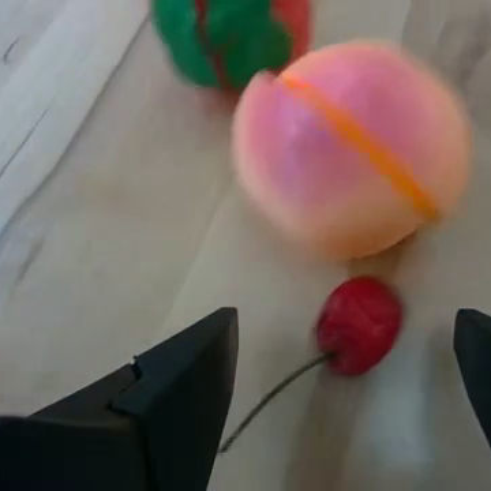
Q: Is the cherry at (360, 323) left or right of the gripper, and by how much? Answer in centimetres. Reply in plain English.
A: 0.2 cm to the right, roughly.
